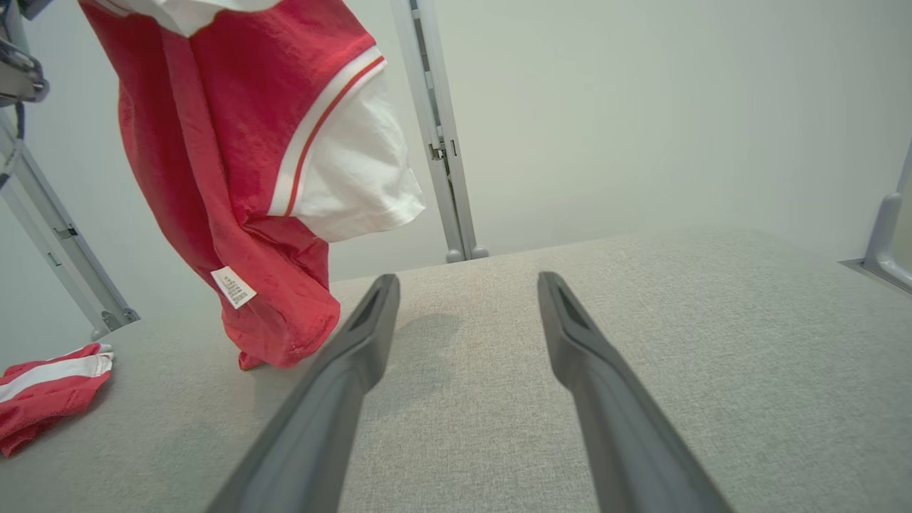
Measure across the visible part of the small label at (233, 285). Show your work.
Physical size ≈ 2.7 cm
Edges: (221, 269), (246, 302)
Size in pixels = √((246 - 221)² + (302 - 269)²) = 41 px
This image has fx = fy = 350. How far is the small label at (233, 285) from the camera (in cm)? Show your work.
Depth = focal length × physical size / size in pixels = 350 × 2.7 / 41 = 23.0 cm
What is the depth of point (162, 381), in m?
0.38
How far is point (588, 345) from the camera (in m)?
0.08
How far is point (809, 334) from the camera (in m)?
0.27
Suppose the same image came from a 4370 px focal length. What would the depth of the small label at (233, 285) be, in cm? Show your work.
Depth = focal length × physical size / size in pixels = 4370 × 2.7 / 41 = 287.8 cm
